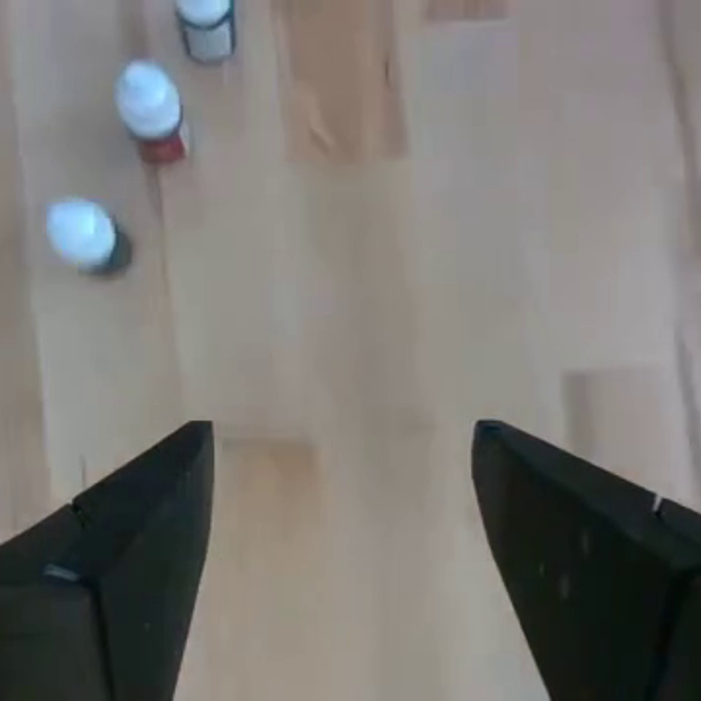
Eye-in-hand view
Q1. For a two-finger grasp, how wide is the small bottle located at (x=150, y=108)? [centimeters] Number only.
A1. 1.7

Q2. How much distance separates the camera from the small bottle located at (x=150, y=108)? [centimeters] Number only.
A2. 17.8

